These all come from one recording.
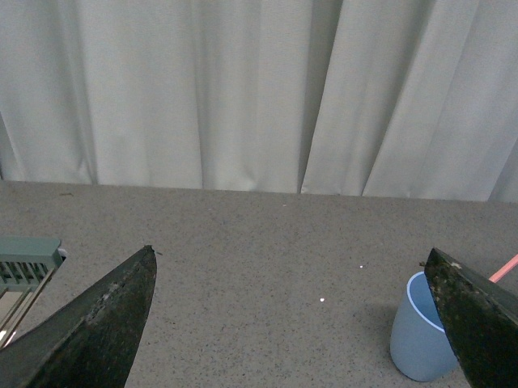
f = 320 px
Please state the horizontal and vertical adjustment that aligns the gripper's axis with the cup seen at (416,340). 0.144 m to the right, 0.209 m down
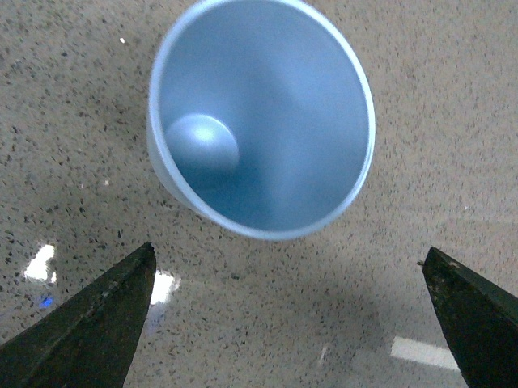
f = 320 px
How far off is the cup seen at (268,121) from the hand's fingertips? About 0.086 m
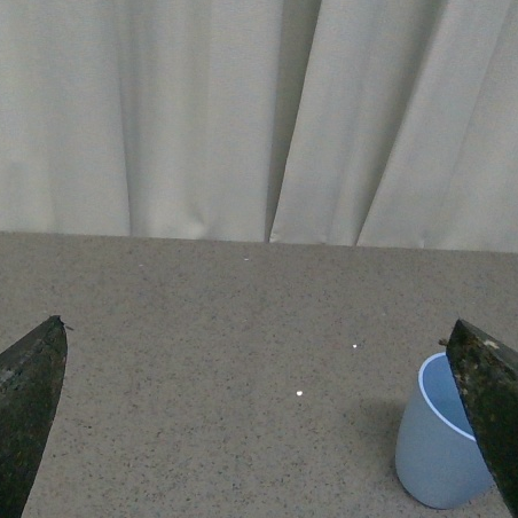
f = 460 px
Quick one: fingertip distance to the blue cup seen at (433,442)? About 0.276 m
